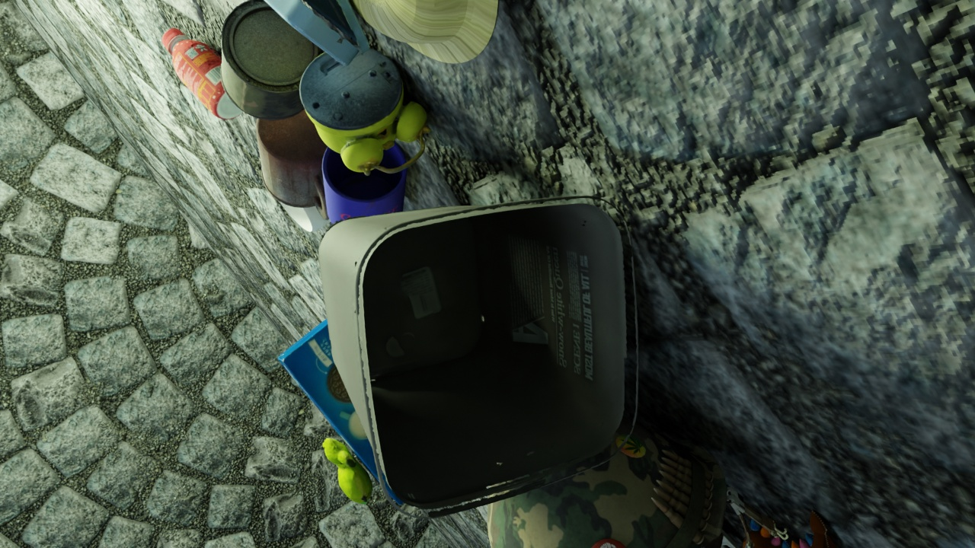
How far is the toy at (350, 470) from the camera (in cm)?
87.4
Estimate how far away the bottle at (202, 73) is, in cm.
91.5
